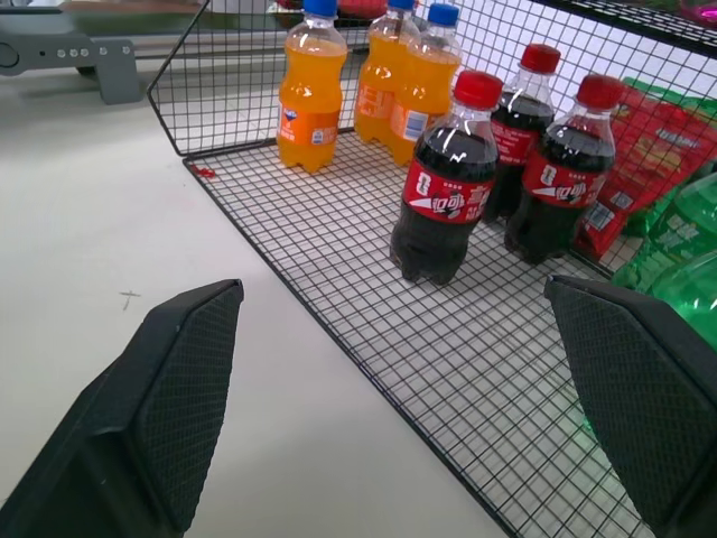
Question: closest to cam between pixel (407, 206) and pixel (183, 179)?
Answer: pixel (407, 206)

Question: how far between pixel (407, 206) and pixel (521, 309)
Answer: 0.130 m

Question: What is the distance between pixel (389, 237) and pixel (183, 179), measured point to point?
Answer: 0.200 m

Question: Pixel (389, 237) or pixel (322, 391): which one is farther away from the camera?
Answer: pixel (389, 237)

